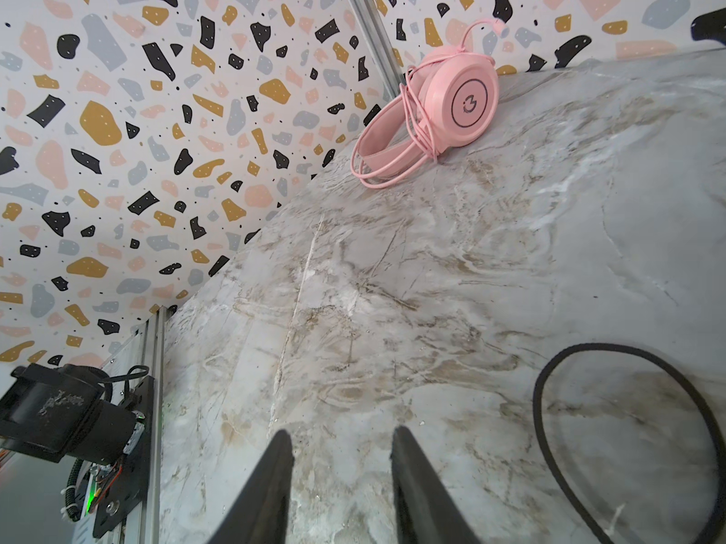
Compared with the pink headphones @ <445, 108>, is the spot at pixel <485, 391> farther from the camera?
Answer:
No
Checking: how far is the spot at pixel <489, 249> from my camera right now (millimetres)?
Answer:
Roughly 307 mm
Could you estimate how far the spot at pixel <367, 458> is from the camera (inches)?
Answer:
Roughly 9.5 in
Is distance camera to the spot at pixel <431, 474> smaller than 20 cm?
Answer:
Yes
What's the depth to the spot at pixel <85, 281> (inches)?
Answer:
Roughly 22.4 in
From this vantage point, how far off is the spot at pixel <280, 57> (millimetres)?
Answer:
Roughly 609 mm
